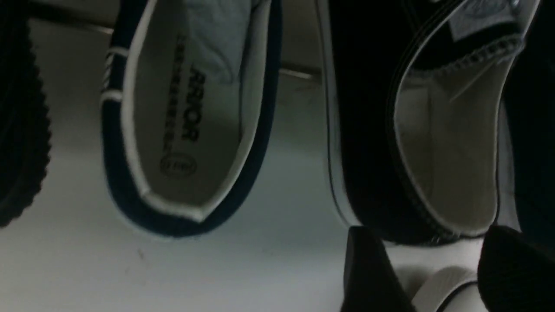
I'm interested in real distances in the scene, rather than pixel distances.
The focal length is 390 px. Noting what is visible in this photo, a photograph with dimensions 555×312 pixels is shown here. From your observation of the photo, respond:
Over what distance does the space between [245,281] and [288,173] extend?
0.301 feet

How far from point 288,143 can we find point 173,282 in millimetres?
140

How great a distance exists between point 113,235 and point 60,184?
0.164 ft

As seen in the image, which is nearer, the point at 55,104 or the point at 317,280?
the point at 55,104

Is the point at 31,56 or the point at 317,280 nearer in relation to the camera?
the point at 31,56

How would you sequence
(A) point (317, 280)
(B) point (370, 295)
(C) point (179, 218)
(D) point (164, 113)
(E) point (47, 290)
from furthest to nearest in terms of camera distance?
(A) point (317, 280) → (E) point (47, 290) → (D) point (164, 113) → (C) point (179, 218) → (B) point (370, 295)

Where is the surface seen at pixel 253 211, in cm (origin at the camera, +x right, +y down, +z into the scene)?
(-2.1, 4.0, 31.1)

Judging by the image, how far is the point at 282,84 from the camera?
33.3 cm

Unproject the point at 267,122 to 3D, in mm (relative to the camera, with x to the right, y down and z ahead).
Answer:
(-5, -17, 172)

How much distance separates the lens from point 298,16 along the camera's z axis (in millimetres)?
343

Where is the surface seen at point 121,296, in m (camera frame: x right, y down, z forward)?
(-0.110, 0.094, 0.273)

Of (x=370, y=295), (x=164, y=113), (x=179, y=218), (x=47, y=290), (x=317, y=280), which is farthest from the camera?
(x=317, y=280)

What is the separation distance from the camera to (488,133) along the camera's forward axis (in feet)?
0.720

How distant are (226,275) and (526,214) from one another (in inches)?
8.85

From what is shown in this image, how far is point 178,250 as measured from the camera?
0.947ft

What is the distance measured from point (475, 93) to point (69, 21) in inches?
11.00

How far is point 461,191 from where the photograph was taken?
213 mm

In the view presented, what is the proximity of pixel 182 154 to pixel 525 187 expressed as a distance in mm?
245

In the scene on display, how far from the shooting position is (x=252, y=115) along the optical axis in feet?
0.545

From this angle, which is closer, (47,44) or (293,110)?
(47,44)

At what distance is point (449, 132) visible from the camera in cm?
24.0

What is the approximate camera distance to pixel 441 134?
0.244 meters

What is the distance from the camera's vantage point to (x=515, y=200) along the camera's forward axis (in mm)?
291
